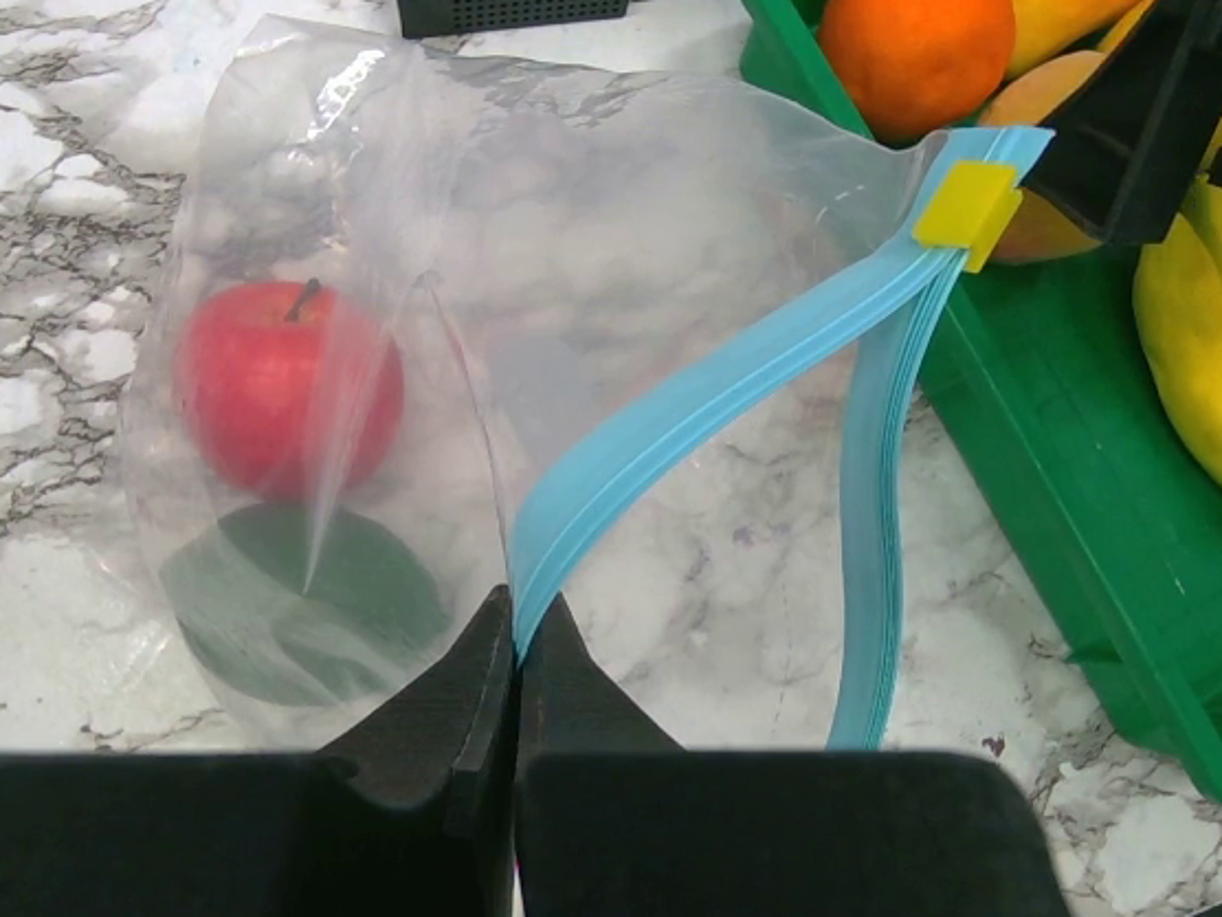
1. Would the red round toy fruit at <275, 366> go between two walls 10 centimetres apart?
yes
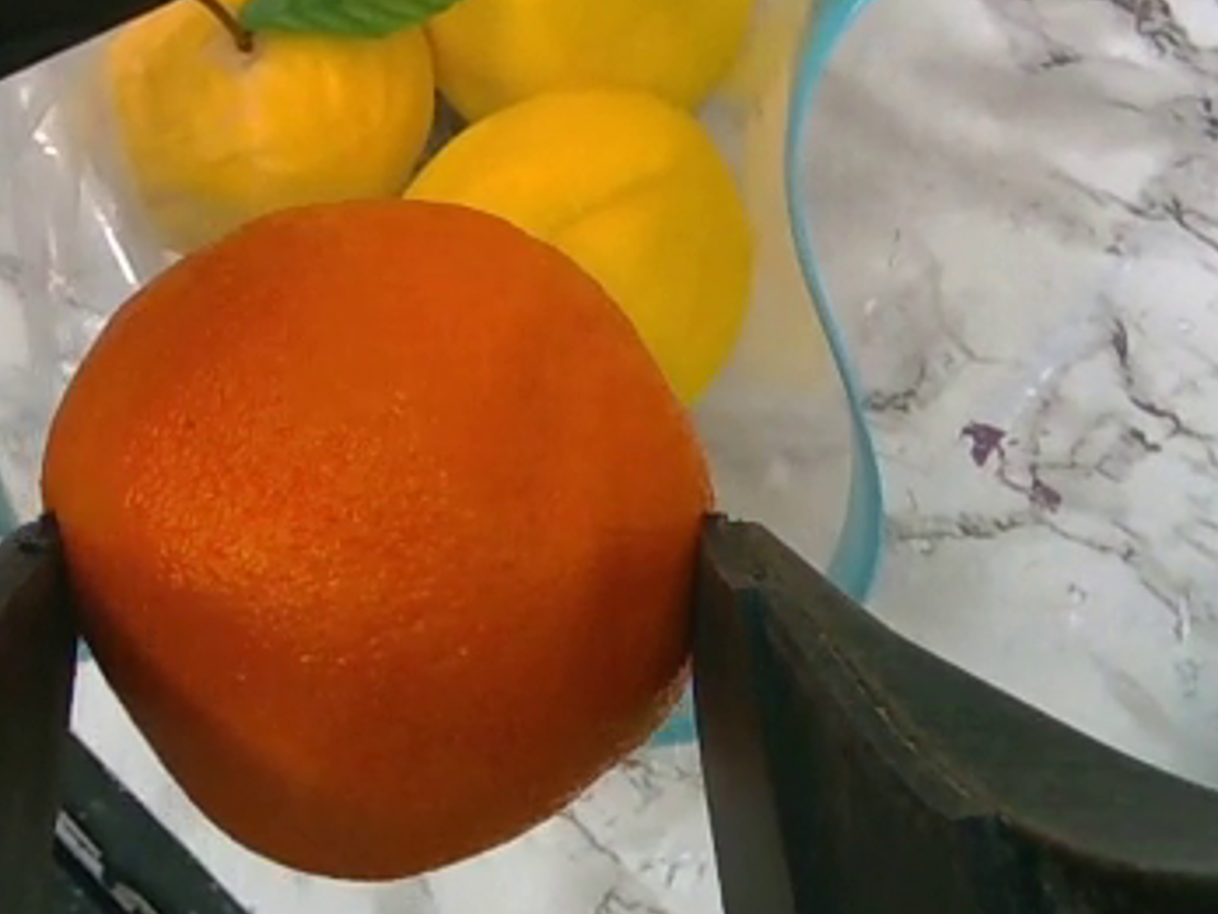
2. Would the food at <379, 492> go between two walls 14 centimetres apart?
yes
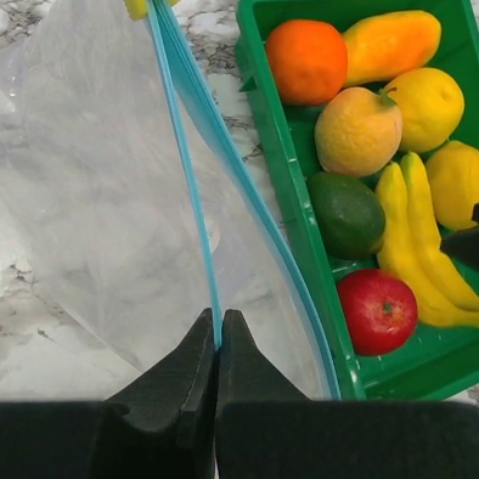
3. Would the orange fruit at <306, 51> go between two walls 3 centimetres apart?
no
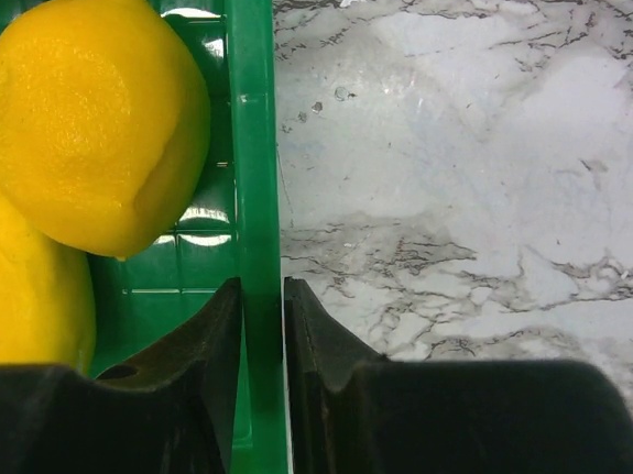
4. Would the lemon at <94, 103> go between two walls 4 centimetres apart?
no
